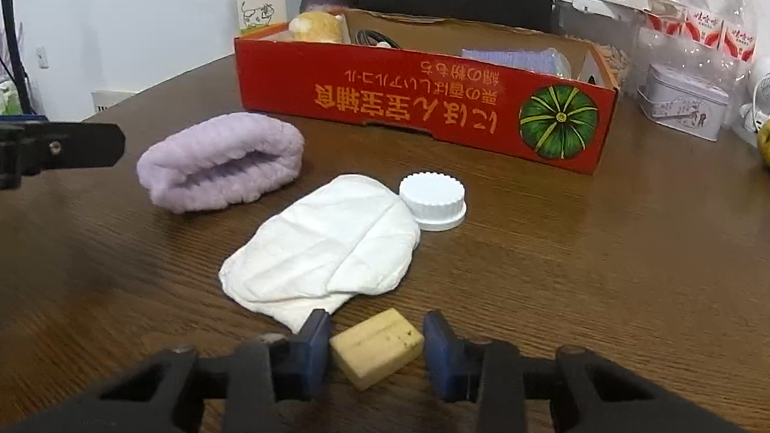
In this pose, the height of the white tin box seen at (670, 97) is 5.9 cm.
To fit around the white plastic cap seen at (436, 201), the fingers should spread 3.3 cm.
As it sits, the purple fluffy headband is 4.9 cm tall.
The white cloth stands 1.7 cm high.
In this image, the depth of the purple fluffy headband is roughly 23.0 cm.
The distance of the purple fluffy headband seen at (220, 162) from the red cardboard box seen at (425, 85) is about 16.4 cm.
